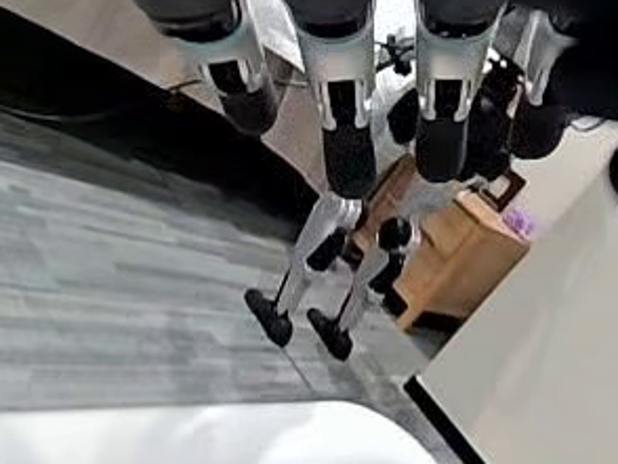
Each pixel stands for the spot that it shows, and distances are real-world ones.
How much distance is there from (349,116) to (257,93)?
1.00 inches

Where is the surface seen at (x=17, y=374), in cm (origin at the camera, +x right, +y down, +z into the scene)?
(-36.7, 18.5, 90.9)

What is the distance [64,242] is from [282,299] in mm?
426

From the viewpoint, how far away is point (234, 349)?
3.914 ft

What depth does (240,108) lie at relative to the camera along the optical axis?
0.567ft

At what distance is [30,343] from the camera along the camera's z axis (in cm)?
95.1

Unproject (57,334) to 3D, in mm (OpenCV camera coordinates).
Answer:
(-347, 146, 989)

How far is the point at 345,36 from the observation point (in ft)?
0.47

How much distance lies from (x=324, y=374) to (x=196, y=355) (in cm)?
29.4

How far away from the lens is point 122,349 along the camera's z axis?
1.04m

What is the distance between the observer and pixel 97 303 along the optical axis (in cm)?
107.8

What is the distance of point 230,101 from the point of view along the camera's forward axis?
0.17 m

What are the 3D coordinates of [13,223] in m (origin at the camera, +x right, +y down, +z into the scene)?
(-0.449, -0.012, 1.105)

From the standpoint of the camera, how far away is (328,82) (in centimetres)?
16.2

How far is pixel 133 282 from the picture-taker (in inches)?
45.89
